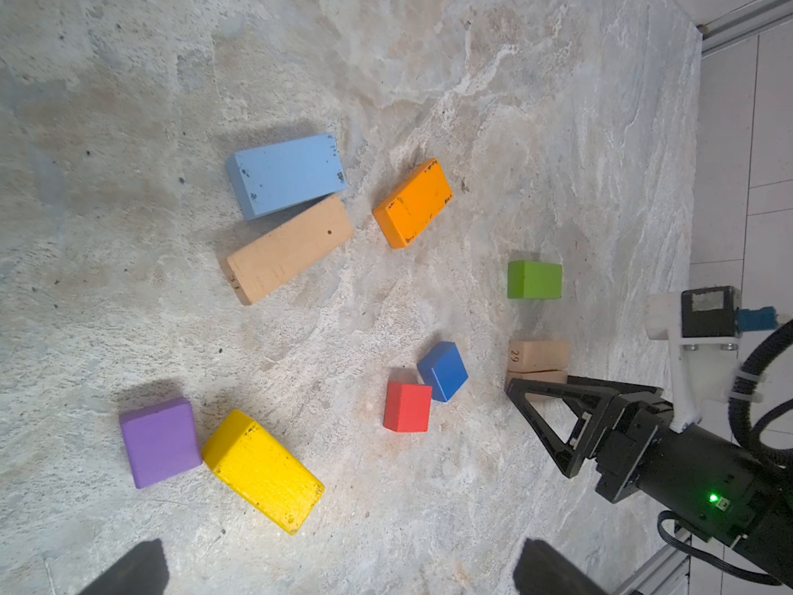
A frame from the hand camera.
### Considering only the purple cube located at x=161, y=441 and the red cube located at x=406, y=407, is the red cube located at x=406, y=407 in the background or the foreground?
The background.

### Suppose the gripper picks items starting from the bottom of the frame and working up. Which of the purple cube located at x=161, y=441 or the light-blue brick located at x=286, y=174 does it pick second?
The light-blue brick.

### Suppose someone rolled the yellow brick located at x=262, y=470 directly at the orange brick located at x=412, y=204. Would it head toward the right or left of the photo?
Right.

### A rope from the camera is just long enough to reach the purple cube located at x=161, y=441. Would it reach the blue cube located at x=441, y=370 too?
No.

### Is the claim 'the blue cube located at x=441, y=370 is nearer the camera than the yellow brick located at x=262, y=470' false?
Yes.

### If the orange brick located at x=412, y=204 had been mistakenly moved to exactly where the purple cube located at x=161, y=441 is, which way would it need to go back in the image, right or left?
Right.

